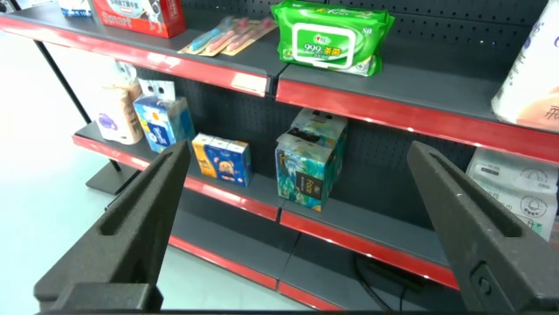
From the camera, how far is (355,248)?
0.748 m

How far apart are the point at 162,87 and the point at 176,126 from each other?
11.8 centimetres

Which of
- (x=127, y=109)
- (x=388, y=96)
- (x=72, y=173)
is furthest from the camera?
(x=72, y=173)

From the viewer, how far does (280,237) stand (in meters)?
1.130

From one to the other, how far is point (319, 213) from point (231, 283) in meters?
0.532

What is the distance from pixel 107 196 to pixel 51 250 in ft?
1.000

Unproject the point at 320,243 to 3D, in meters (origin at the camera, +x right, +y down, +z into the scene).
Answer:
(0.163, 0.315, 1.118)

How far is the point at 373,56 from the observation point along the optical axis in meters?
0.513

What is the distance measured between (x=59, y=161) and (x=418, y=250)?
1771mm

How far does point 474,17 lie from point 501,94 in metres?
0.264

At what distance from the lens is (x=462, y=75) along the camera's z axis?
0.535 metres

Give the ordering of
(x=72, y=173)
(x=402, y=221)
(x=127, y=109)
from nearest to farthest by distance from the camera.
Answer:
(x=402, y=221)
(x=127, y=109)
(x=72, y=173)

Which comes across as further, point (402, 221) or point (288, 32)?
point (402, 221)

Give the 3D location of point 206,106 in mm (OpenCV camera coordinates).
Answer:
(-259, -201, 1031)

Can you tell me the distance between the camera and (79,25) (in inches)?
28.25

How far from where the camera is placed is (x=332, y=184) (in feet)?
2.687

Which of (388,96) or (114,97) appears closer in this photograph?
(388,96)

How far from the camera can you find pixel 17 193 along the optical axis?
1389 mm

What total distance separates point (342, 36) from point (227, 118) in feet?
1.993

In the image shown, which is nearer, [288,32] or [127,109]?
[288,32]

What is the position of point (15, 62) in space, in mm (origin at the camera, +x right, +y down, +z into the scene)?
(-2027, -769, 2206)

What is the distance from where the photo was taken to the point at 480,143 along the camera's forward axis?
44.6cm

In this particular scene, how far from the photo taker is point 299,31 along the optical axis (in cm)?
52.0
